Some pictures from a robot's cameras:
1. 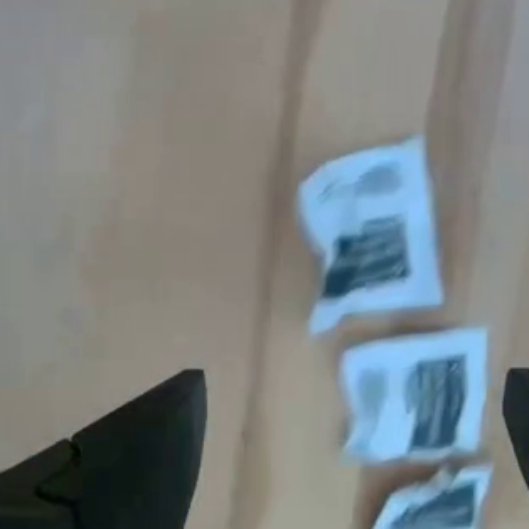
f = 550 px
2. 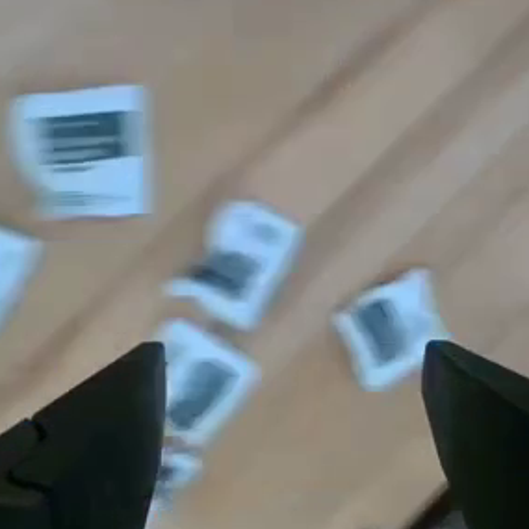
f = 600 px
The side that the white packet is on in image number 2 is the left.
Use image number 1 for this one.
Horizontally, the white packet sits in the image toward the right.
